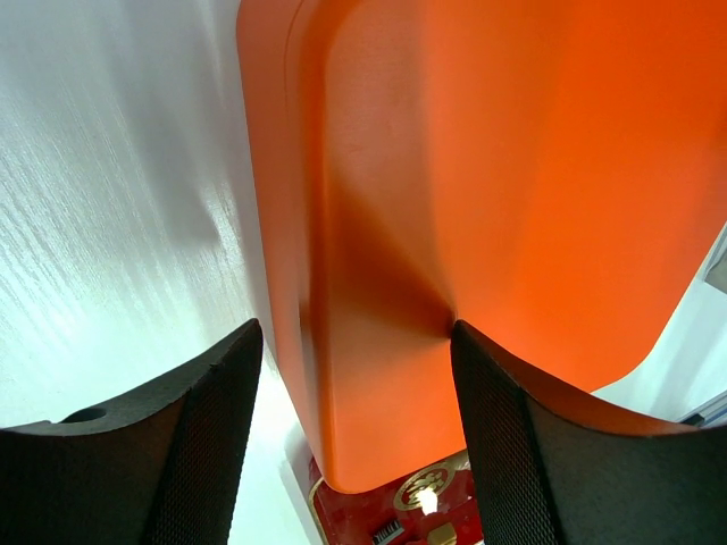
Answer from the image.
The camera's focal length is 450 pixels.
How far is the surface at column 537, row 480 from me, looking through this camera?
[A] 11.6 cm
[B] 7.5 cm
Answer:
[B]
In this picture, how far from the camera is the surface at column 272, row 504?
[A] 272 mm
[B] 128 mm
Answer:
[A]
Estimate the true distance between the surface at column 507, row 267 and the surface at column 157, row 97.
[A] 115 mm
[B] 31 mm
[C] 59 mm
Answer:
[A]
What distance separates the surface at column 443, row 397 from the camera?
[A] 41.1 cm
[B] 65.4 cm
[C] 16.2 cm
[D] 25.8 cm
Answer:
[C]
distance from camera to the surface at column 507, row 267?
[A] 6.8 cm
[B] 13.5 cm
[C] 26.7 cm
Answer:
[B]
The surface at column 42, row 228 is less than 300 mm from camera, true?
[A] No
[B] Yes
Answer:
[B]
